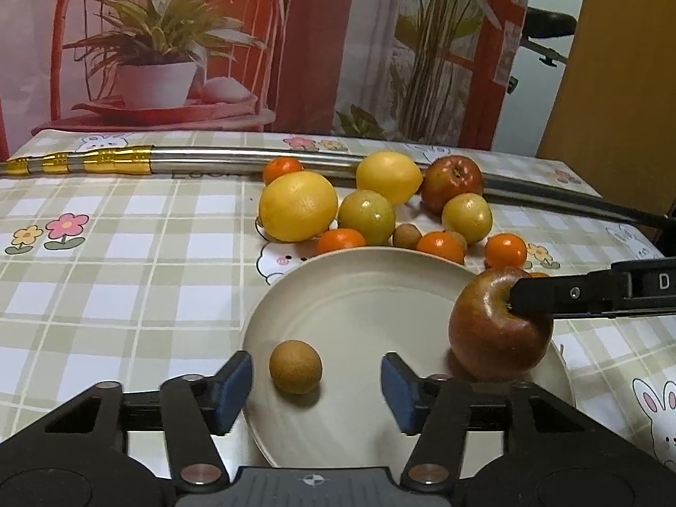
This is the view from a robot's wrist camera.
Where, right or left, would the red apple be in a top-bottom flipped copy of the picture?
right

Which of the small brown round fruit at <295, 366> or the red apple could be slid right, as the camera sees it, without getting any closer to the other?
the red apple

